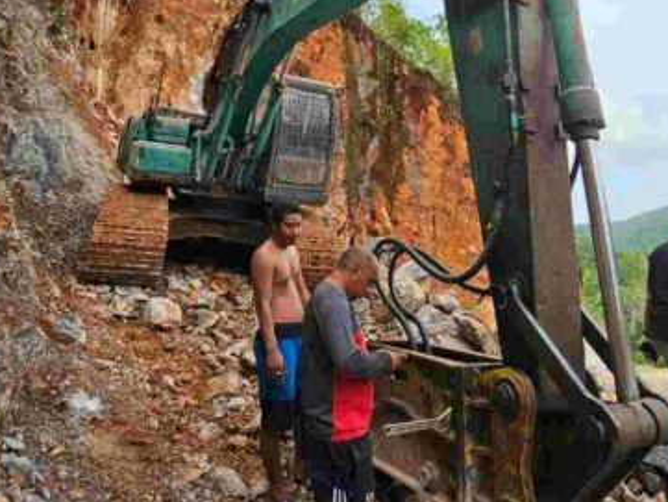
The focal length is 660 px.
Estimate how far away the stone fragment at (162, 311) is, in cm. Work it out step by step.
Edge pixels: (141, 313), (182, 313)
Physical size: about 30.4 cm
Size in the image = 182 - 141 = 41 px
Distance from the camera = focal length * physical size / size in the image = 660 * 30.4 / 41 = 489.4 cm
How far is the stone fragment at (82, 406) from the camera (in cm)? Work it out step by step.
Edge pixels: (66, 404), (104, 404)
Physical size: about 20.7 cm
Size in the image = 104 - 66 = 38 px
Distance from the camera = focal length * physical size / size in the image = 660 * 20.7 / 38 = 359.5 cm
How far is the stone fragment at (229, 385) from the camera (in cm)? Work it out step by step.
Edge pixels: (206, 386), (247, 381)
Physical size: about 25.6 cm
Size in the image = sqrt((247 - 206)^2 + (386 - 381)^2) = 41 px
Distance from the camera = focal length * physical size / size in the image = 660 * 25.6 / 41 = 412.1 cm
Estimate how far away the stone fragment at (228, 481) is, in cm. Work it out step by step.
Edge pixels: (213, 466), (244, 497)
Physical size: about 20.8 cm
Size in the image = sqrt((244 - 213)^2 + (497 - 466)^2) = 44 px
Distance from the camera = focal length * physical size / size in the image = 660 * 20.8 / 44 = 312.0 cm
